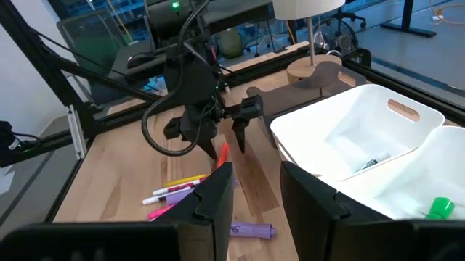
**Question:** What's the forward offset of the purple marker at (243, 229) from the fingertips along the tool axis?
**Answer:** 15.2 centimeters

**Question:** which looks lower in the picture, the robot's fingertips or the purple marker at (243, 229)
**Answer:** the purple marker at (243, 229)

